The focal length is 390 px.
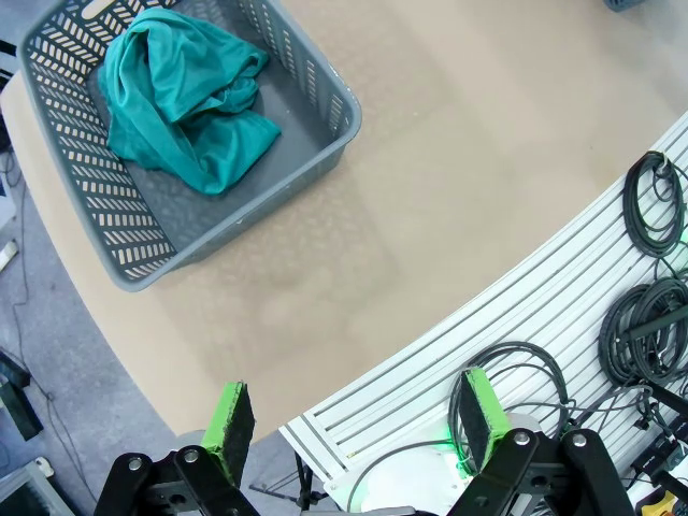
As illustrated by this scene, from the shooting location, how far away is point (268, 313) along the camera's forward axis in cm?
39.1

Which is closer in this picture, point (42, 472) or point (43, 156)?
point (43, 156)

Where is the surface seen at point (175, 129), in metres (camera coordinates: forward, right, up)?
(0.304, -0.145, 0.113)

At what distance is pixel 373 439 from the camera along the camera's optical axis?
54.7cm

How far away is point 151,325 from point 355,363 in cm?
22.7

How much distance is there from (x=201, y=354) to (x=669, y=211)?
0.789 meters

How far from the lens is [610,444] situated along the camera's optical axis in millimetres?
572

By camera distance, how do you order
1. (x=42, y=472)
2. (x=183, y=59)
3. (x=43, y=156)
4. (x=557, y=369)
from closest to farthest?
(x=183, y=59) < (x=43, y=156) < (x=557, y=369) < (x=42, y=472)

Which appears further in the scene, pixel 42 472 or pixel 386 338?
pixel 42 472

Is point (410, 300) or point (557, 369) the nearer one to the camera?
point (410, 300)

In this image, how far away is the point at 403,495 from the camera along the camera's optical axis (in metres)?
0.470

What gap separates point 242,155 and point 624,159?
0.449 meters

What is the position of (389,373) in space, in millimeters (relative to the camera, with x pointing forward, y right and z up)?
(541, 68, -164)

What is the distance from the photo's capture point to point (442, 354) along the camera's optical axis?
54.0 centimetres

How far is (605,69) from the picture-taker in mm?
377

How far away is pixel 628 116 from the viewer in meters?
0.381

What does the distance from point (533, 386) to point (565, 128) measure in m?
0.392

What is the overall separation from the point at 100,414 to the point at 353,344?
1467mm

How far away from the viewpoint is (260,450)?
4.403 ft

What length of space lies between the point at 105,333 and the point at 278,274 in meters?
0.223

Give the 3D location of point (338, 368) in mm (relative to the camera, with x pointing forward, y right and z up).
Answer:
(395, -4, -113)

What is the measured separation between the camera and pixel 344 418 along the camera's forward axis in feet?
1.789

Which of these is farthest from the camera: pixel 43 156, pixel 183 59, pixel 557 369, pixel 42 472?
pixel 42 472
